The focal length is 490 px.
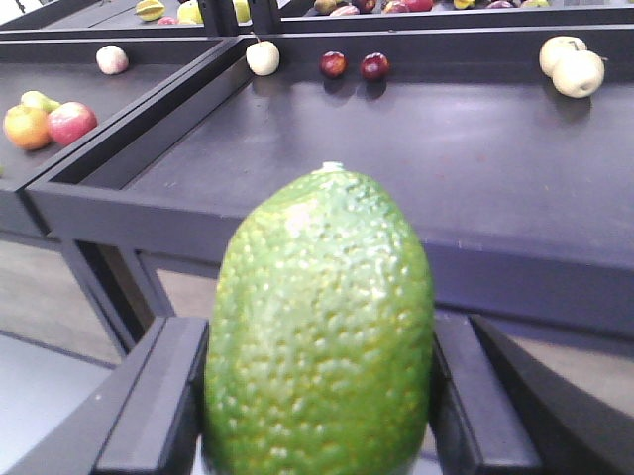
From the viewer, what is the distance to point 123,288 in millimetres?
1093

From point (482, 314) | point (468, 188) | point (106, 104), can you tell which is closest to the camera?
point (482, 314)

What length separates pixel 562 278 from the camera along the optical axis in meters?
0.52

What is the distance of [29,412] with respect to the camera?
1352 mm

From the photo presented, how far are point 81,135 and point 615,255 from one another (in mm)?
954

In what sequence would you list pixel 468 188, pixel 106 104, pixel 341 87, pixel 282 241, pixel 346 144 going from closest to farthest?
pixel 282 241 < pixel 468 188 < pixel 346 144 < pixel 341 87 < pixel 106 104

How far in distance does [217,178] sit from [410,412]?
2.611 feet

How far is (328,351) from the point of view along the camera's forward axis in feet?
0.32

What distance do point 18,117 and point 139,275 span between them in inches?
16.88

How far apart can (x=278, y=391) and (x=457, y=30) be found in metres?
1.13

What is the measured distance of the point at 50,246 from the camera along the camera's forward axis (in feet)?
3.35

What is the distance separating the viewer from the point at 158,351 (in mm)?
104

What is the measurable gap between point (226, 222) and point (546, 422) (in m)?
0.60

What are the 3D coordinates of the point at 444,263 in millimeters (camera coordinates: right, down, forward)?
(149, 48, 563)

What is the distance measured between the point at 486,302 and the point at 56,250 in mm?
853

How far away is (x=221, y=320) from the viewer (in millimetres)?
109

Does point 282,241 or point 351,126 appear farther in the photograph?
point 351,126

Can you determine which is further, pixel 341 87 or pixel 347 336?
pixel 341 87

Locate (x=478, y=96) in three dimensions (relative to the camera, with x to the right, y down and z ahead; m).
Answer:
(0.323, -0.247, 0.970)

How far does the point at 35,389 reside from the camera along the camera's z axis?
141.0cm

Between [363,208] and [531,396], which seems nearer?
[531,396]

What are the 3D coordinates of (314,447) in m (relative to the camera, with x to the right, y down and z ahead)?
(0.000, 0.043, 0.093)

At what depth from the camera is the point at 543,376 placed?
90mm
